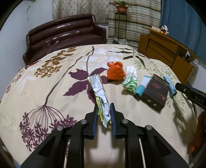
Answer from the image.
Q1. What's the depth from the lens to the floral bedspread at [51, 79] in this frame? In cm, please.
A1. 19.2

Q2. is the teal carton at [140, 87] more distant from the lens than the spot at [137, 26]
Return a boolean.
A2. false

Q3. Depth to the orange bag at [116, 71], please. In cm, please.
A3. 16.7

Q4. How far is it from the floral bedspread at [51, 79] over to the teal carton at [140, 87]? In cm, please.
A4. 23.4

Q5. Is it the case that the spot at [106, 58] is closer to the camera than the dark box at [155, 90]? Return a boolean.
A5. false

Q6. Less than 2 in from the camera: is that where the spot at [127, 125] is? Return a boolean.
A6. false

